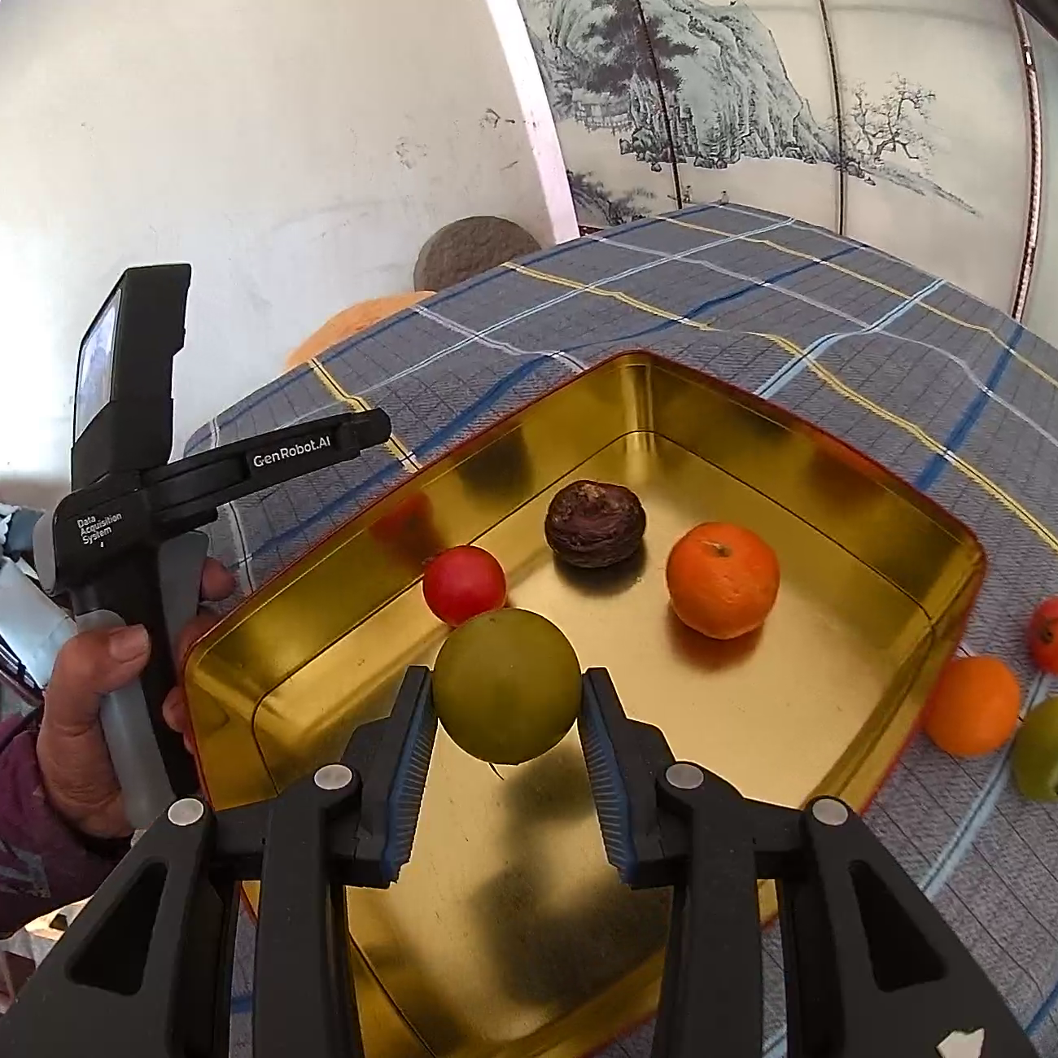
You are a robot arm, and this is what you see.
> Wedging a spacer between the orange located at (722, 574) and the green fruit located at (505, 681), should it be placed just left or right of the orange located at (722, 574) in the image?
Left.
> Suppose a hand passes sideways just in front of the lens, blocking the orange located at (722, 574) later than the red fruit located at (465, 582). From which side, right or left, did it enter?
Left.
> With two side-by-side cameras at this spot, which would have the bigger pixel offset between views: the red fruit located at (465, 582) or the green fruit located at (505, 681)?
The green fruit.
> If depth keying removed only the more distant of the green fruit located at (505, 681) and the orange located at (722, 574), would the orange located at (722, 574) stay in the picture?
No.
